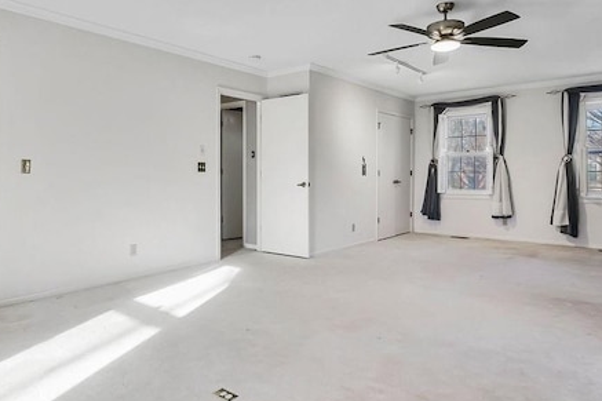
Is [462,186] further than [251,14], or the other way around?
[462,186]

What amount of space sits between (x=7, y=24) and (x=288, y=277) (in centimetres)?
340

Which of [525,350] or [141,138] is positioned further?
[141,138]

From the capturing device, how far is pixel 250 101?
18.9ft

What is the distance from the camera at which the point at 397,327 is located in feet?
10.3

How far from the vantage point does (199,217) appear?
4.82 metres

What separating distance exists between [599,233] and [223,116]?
581 cm

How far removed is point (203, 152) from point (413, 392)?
3443 millimetres

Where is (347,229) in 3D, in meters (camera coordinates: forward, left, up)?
(6.14, -0.66, -0.41)

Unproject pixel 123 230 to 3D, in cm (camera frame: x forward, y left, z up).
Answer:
(407, 177, -30)

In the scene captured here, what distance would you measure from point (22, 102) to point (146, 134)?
1166mm

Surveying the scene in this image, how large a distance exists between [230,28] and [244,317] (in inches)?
104

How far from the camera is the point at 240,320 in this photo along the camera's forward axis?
10.4 ft

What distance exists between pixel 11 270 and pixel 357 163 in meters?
4.49

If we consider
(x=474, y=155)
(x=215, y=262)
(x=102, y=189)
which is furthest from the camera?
(x=474, y=155)

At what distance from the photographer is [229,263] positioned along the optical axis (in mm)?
4952

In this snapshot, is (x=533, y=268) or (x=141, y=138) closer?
(x=141, y=138)

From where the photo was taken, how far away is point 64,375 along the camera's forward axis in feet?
7.48

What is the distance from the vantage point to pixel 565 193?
20.8 ft

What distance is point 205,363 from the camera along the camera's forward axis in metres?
2.48

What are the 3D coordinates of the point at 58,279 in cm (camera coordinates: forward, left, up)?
(360, 214, -69)

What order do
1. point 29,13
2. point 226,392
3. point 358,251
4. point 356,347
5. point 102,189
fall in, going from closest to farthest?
point 226,392 < point 356,347 < point 29,13 < point 102,189 < point 358,251

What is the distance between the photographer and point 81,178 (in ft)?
12.2
